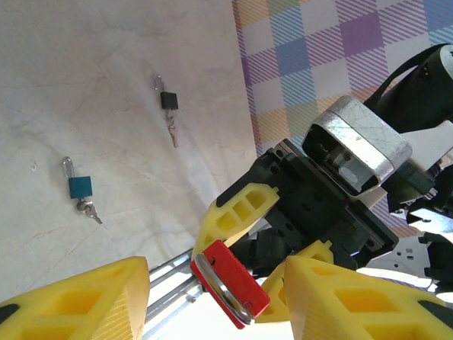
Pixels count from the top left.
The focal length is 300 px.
**Question:** Rejecting the object shown lower in the frame, which of the red padlock at 228,283 or the small black padlock at 169,101 would be chosen?
Options: the red padlock | the small black padlock
**Answer:** the small black padlock

**Question:** To close the gap between the small teal padlock at 80,186 and the small black padlock at 169,101 by moving only the small black padlock at 169,101, which way should the arm slide it in the image, right or left?
Options: right | left
**Answer:** left

**Question:** After mirroring the image left-to-right, would the small teal padlock at 80,186 sit to the left or right of the small black padlock at 169,101?
Options: left | right
**Answer:** right

**Question:** Using a camera frame where z increases straight out from the lens, is the z value of the small teal padlock at 80,186 smaller than that of the red padlock at 228,283?
Options: no | yes
**Answer:** no

